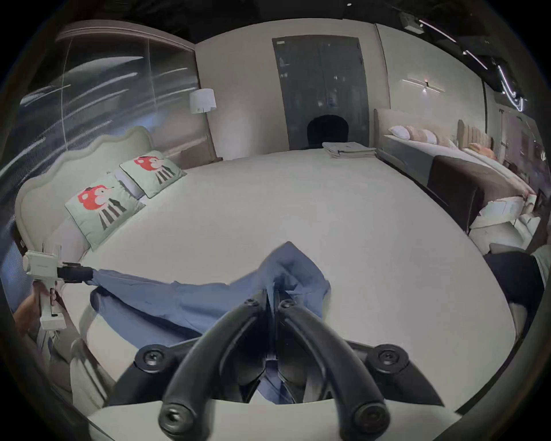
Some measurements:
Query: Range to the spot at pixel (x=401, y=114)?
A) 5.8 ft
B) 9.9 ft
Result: A)
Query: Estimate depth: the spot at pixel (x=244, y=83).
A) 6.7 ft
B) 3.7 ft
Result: A)
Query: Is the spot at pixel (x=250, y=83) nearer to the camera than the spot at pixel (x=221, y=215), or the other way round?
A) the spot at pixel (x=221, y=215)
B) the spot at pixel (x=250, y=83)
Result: A)
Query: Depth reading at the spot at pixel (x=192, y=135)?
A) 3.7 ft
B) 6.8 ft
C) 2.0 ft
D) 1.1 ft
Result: B)
